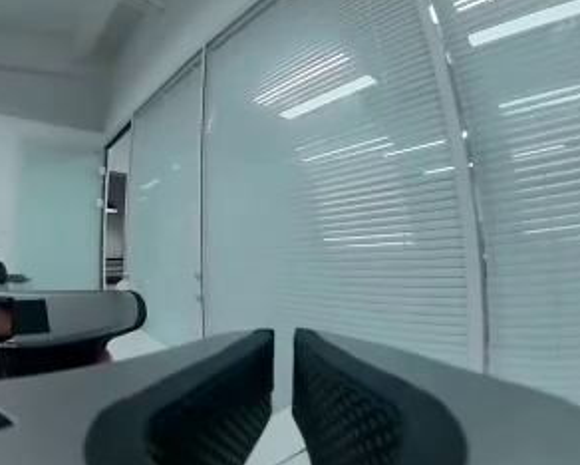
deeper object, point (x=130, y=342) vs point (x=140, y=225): Point (x=140, y=225)
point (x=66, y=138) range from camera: 243 centimeters
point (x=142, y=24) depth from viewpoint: 212 centimeters
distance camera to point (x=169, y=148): 157 centimeters
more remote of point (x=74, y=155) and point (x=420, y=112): Point (x=74, y=155)
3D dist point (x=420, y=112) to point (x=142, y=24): 271 centimeters
